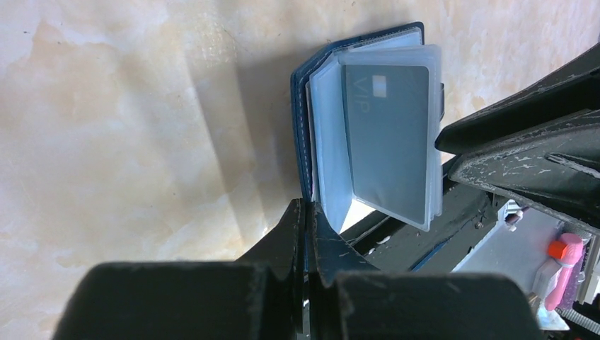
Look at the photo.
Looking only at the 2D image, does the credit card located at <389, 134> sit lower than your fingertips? No
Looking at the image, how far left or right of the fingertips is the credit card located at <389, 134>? Right 5 cm
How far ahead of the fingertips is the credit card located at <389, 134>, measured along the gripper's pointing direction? About 4 cm
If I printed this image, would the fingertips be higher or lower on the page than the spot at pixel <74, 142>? Lower
